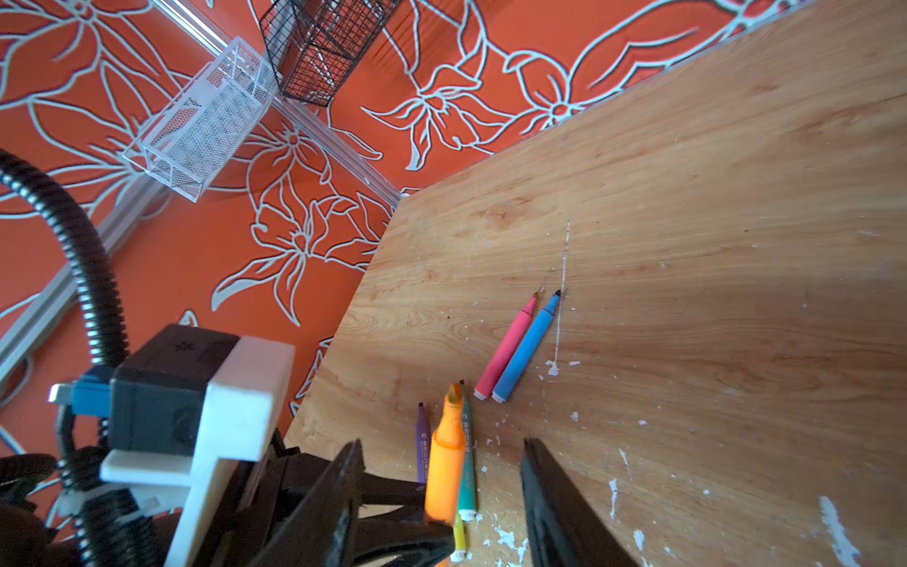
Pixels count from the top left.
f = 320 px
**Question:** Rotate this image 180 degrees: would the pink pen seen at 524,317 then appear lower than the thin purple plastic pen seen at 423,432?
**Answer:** yes

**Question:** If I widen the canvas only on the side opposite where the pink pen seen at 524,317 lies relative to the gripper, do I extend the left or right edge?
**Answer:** left

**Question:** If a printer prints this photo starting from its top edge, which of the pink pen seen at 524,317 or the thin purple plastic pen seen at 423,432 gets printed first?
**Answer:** the pink pen

